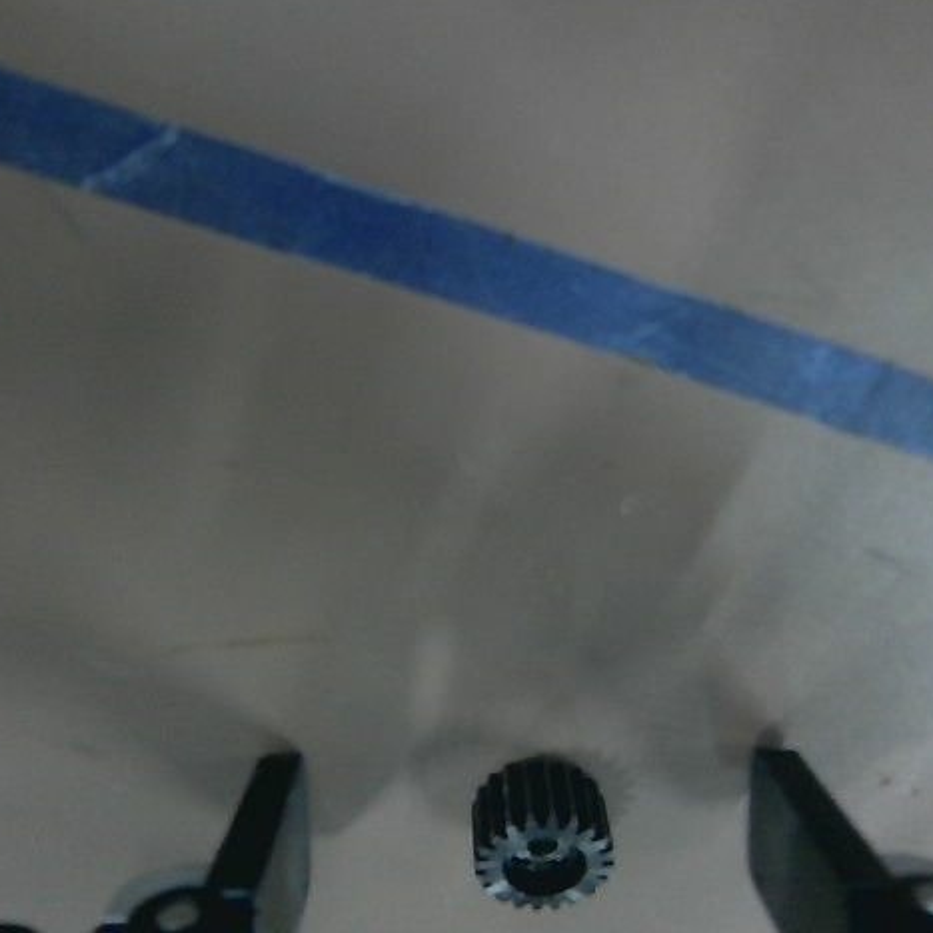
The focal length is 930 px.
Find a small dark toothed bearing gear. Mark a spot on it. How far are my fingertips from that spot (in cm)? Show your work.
Where the fingertips would meet: pixel (524, 789), depth ≈ 16.0 cm
Small dark toothed bearing gear: pixel (542, 838), depth ≈ 14.3 cm
Ahead = object depth - fingertip depth = 14.3 - 16.0 = -1.7 cm
Right of the fingertips ≈ 0.1 cm
Down from the fingertips ≈ 0.1 cm
Distance = √(ahead² + right² + down²) = √((-1.7)² + 0.1² + 0.1²) = 1.7 cm
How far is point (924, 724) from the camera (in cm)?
14.4
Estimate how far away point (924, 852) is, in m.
0.158
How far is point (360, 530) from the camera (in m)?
0.126
